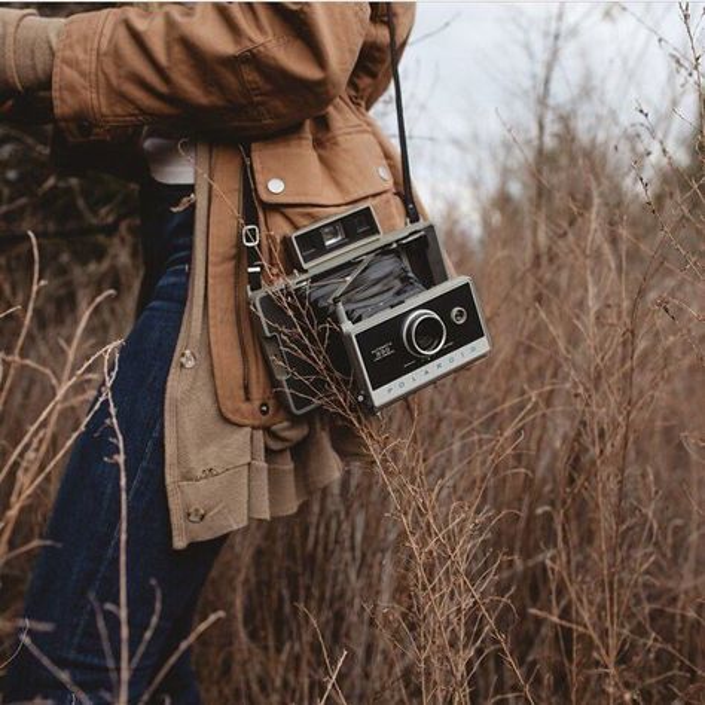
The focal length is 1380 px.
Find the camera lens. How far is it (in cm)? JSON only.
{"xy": [424, 333], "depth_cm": 120.9}
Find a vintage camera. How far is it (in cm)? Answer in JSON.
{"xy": [366, 313], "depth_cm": 121.5}
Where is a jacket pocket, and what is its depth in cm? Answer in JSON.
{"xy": [322, 180], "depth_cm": 127.8}
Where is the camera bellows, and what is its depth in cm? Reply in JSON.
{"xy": [365, 287], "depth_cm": 124.1}
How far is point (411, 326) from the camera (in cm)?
119.2
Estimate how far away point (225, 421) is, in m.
1.232
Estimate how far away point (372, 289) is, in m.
1.242
